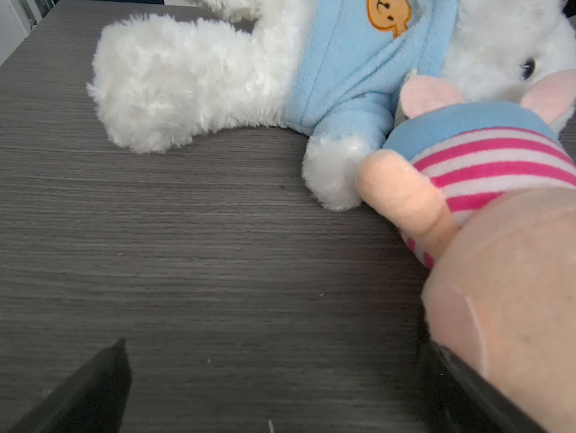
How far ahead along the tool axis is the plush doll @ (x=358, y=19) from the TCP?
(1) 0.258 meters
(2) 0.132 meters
(2)
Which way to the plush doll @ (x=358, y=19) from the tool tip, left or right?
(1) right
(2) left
(1)
